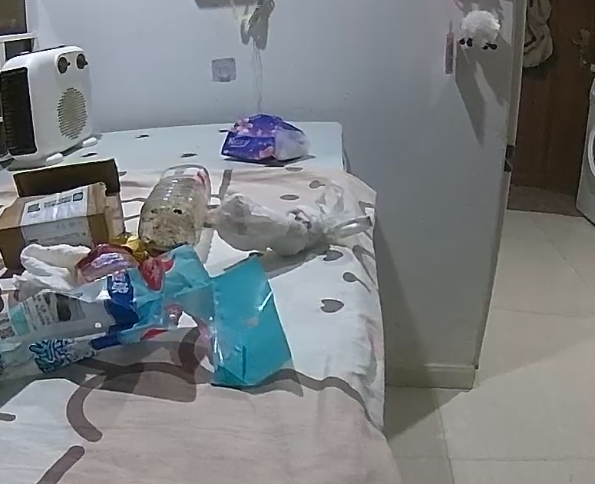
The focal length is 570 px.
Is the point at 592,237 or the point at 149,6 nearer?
the point at 149,6

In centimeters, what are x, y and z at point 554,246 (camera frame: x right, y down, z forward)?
(124.0, -2.8, 262.0)

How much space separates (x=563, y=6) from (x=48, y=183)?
330.9 centimetres

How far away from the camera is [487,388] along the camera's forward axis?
1.566 m

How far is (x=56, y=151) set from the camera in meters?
1.094

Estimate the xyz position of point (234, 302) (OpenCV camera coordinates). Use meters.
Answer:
(-0.048, 0.045, 0.437)

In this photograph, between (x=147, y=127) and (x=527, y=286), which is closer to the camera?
(x=147, y=127)

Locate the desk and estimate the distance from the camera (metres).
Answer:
[183, 447], 0.321 metres

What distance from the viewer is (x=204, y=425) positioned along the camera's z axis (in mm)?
339

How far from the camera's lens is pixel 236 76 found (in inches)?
51.86

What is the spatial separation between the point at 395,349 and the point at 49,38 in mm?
1239

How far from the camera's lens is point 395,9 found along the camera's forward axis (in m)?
1.233

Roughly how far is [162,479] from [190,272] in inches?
7.04

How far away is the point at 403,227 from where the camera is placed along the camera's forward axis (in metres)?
1.427

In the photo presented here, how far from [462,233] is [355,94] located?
0.437 meters

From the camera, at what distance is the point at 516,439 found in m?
1.357

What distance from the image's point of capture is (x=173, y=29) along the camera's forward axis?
1.280 m

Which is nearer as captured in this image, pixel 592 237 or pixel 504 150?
pixel 504 150
